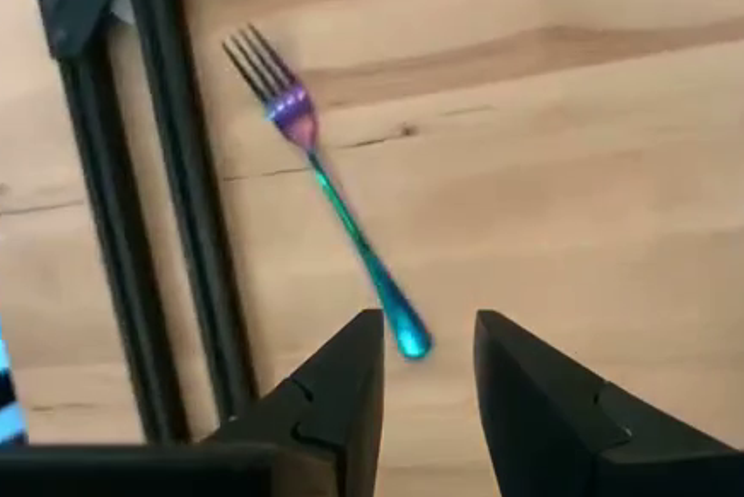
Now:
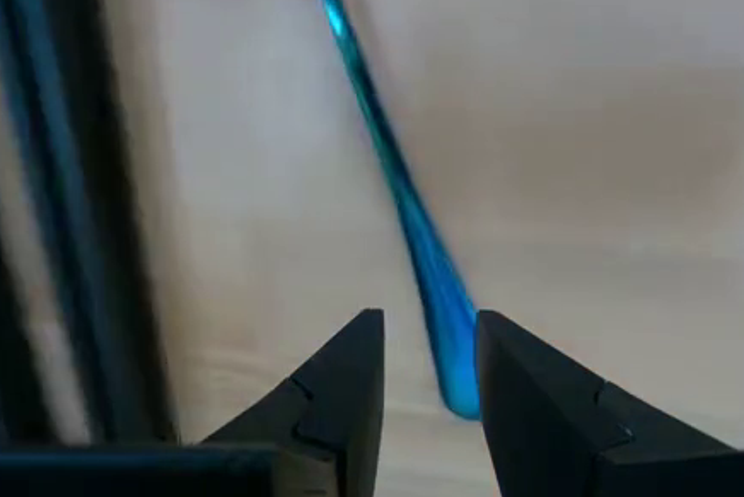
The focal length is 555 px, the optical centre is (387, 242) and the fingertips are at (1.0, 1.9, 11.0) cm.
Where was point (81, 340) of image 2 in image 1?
[216, 360]
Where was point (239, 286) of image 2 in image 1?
[290, 313]
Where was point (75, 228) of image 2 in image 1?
[212, 294]
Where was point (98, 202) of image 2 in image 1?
[222, 279]
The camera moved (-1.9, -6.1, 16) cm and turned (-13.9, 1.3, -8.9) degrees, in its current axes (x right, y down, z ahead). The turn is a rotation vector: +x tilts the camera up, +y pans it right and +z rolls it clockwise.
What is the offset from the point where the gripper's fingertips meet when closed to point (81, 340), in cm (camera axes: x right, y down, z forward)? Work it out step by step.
Match in image 1: (216, 360)
Lens distortion: small
Corrected for the turn = (216, 360) rotated by (13.9, -1.3, 8.9) degrees = (199, 196)
Parallax in y = 196 - 340 = -144 px
Pixels from centre = 196 - 242 = -46 px
Depth = (focal length × move down - pixels from centre × move ahead) / parallax = (555 × (-6.1) - (-46) × 16) / (-144) = (-3385.5 - (-736)) / (-144) = -2649.5 / (-144) = 18.4 cm
Right of the camera ≈ -10.3 cm
Down from the camera ≈ 3.3 cm
From the fingertips = (right, down, depth) - fingertips = (-10.3, 3.3, 18.4) - (1.0, 1.9, 11.0) = (-11.3, 1.4, 7.4) cm
Would closing now pinch that exact spot? no
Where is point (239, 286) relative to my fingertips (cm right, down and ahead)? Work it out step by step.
Match in image 1: (290, 313)
Lens distortion: small
Corrected for the turn = (290, 313) rotated by (13.9, -1.3, 8.9) degrees = (277, 161)
Parallax in y = 161 - 286 = -125 px
Pixels from centre = 161 - 242 = -81 px
Depth = (focal length × move down - pixels from centre × move ahead) / parallax = (555 × (-6.1) - (-81) × 16) / (-125) = (-3385.5 - (-1296)) / (-125) = -2089.5 / (-125) = 16.7 cm
Right of the camera = (x - centre x) × depth / focal length = (239 - 387) × 16.7 / 555 = -4.5 cm
Down from the camera = (y - centre y) × depth / focal length = (286 - 242) × 16.7 / 555 = 1.3 cm
From the fingertips = (right, down, depth) - fingertips = (-4.5, 1.3, 16.7) - (1.0, 1.9, 11.0) = (-5.5, -0.6, 5.7) cm
Would closing now pinch that exact spot? no
